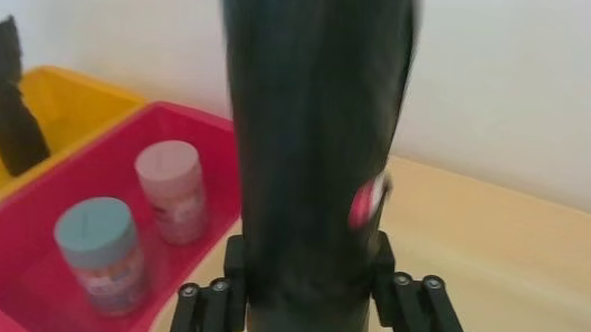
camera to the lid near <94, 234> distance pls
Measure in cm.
about 29.7 centimetres
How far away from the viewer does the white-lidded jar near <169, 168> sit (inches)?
about 13.8 inches
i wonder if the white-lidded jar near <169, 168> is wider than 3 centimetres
yep
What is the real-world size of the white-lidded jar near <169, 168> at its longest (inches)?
about 3.5 inches
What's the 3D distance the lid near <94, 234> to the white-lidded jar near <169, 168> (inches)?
about 3.0 inches
